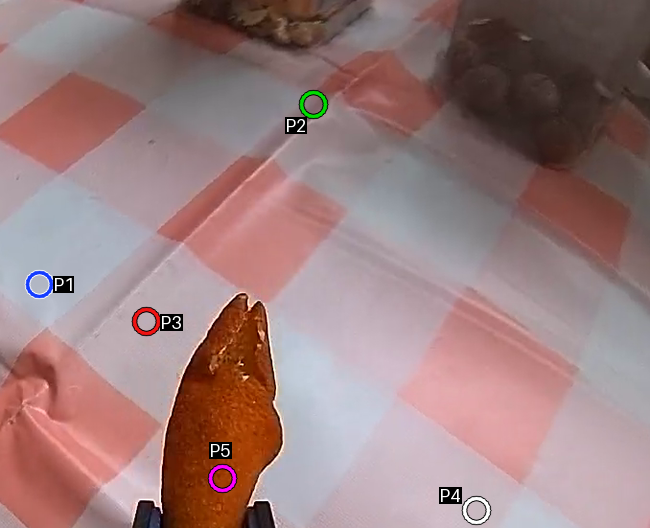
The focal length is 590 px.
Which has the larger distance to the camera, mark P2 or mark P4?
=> Mark P2 is deeper.
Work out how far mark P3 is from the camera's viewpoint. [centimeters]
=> It's about 20.2 centimetres away.
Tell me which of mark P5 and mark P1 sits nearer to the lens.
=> That would be mark P5.
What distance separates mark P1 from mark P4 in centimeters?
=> Roughly 17.8 centimetres in a straight line.
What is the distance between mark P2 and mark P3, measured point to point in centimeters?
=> Straight line: 14.1 centimetres.
